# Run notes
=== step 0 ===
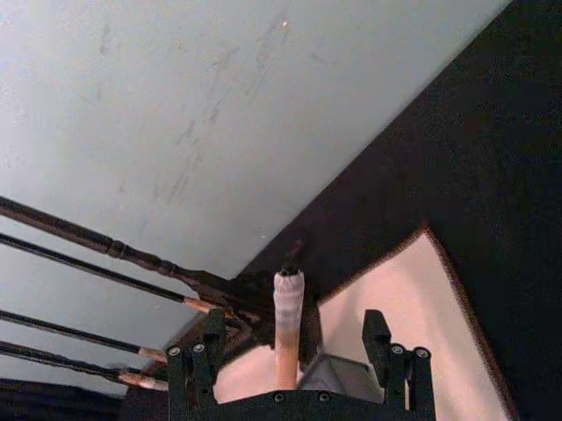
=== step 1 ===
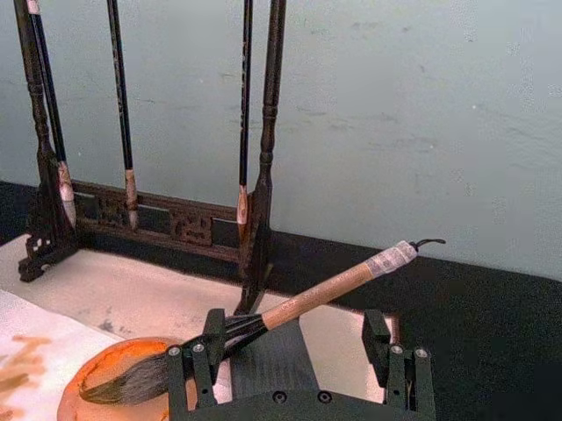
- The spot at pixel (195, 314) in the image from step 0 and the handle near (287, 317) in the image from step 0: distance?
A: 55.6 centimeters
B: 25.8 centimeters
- A: 55.6 centimeters
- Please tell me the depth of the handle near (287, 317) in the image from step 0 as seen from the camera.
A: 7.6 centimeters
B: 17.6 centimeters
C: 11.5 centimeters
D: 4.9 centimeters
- B: 17.6 centimeters
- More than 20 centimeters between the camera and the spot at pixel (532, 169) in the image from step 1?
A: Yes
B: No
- A: Yes
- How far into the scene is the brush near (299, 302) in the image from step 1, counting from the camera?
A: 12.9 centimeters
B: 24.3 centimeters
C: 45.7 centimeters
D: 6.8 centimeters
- B: 24.3 centimeters
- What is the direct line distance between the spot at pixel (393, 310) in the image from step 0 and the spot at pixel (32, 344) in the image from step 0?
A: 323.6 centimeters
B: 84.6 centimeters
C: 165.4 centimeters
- B: 84.6 centimeters
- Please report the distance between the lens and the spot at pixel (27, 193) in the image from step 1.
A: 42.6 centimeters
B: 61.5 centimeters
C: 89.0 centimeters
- B: 61.5 centimeters
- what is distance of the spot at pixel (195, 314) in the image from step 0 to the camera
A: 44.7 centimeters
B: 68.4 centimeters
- B: 68.4 centimeters
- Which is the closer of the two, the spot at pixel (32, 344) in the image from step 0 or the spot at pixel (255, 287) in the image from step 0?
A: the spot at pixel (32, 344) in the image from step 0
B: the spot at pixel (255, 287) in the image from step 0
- B: the spot at pixel (255, 287) in the image from step 0
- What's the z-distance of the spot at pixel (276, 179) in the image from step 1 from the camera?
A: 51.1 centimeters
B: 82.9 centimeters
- A: 51.1 centimeters
